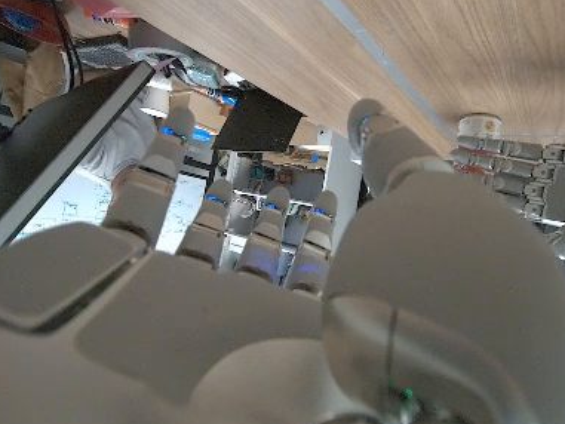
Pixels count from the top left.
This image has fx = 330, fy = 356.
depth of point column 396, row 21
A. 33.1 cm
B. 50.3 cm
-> A
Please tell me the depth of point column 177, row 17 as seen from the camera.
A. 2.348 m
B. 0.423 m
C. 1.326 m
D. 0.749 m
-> B
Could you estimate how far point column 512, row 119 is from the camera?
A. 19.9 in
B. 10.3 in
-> A
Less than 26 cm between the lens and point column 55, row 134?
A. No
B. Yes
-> A
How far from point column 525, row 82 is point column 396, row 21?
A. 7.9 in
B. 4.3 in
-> A
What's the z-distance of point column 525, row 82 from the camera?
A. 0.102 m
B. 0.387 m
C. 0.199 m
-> B
